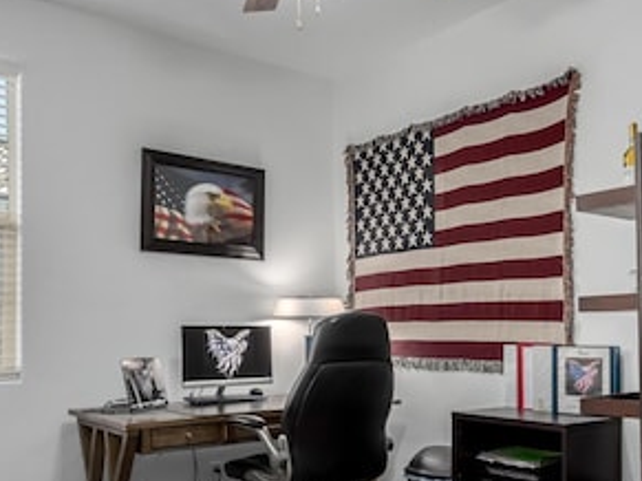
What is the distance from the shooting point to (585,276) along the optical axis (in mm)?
3025

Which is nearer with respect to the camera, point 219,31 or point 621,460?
point 621,460

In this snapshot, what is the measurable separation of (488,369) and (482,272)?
475mm

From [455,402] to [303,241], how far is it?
136cm

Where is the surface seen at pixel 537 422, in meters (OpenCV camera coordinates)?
(0.84, 0.71, 2.71)

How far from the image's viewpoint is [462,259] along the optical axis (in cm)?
363

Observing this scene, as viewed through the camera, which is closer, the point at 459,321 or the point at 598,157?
the point at 598,157

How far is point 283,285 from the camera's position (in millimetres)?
4214

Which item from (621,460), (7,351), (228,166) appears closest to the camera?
(621,460)

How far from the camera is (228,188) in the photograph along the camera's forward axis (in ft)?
13.3

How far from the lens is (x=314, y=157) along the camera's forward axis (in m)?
4.48

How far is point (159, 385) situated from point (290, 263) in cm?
115

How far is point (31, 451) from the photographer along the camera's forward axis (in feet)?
10.8

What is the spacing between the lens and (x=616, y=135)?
2.98 m

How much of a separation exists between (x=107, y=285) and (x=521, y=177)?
6.73ft

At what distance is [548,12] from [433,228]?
3.76 ft

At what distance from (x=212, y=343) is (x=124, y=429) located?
31.5 inches

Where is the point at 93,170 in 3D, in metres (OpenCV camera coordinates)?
(-1.09, -0.32, 3.64)

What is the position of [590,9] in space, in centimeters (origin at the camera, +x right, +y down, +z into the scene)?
(114, -96, 315)

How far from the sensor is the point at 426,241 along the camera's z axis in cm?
385

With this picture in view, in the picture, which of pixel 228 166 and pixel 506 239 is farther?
pixel 228 166

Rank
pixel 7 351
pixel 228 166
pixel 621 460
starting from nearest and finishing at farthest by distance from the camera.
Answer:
1. pixel 621 460
2. pixel 7 351
3. pixel 228 166

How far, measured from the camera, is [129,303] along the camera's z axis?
3665 mm
